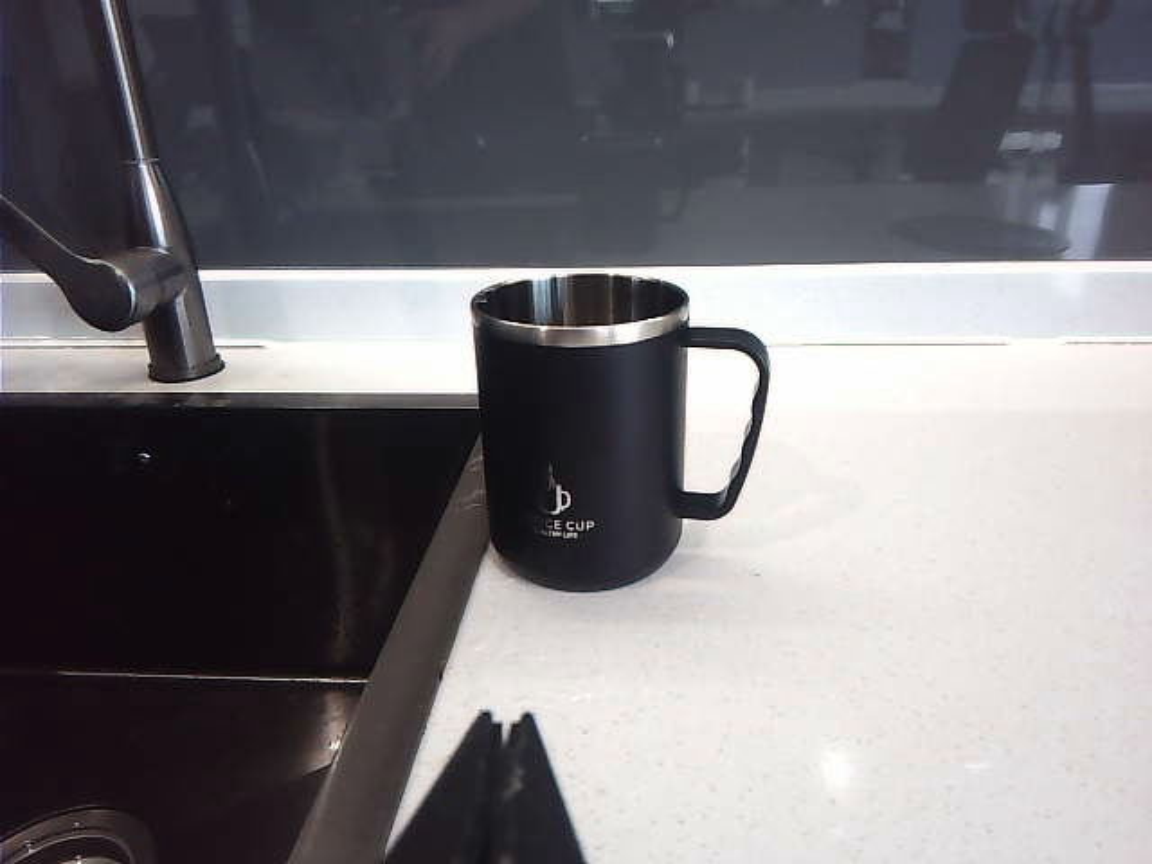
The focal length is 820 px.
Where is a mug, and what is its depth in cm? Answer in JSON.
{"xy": [580, 434], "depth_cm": 29.2}
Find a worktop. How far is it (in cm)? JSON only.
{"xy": [864, 614], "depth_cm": 30.7}
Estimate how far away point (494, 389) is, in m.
0.302
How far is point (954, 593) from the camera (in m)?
0.318
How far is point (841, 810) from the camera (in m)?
0.228
